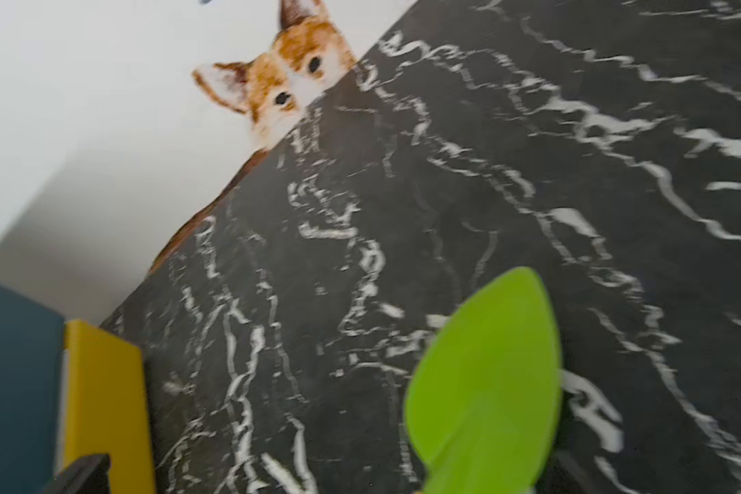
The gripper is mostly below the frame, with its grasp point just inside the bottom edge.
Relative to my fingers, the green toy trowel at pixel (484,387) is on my right.
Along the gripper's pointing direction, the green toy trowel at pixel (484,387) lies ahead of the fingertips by 10.2 centimeters.
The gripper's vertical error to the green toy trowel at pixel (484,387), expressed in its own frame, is 8.0 centimeters down.
